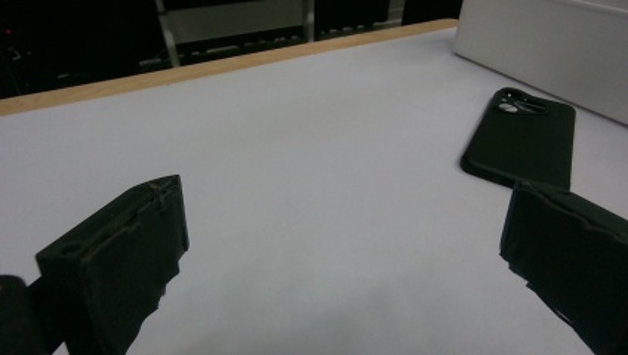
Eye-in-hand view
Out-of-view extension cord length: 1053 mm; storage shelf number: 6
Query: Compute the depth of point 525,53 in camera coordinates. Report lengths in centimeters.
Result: 37
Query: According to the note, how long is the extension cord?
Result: The extension cord is 1053 mm long.
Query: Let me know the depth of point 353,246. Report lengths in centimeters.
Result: 20
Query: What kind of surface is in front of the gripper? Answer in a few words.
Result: A white tabletop
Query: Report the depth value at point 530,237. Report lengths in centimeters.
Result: 8
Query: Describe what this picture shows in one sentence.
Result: Two dark gripper fingers reach over a white table with a wooden edge, with a black phone case on the right and part of a pale box-like object in the upper right corner.
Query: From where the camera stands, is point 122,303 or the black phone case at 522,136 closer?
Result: point 122,303
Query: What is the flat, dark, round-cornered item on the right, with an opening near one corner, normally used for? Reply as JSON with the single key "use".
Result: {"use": "protecting a phone"}
